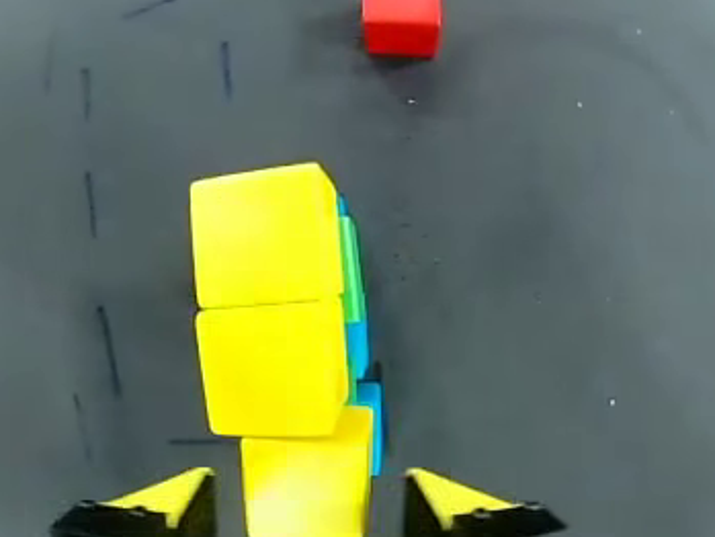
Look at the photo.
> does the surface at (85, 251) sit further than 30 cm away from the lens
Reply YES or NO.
NO
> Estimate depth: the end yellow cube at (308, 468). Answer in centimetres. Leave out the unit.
9.2
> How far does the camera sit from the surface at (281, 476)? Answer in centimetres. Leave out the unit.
9.2
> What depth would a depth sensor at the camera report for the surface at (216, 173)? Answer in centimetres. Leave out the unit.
18.4
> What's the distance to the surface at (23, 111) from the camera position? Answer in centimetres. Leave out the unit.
19.5
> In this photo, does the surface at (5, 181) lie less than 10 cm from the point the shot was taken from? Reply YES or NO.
NO
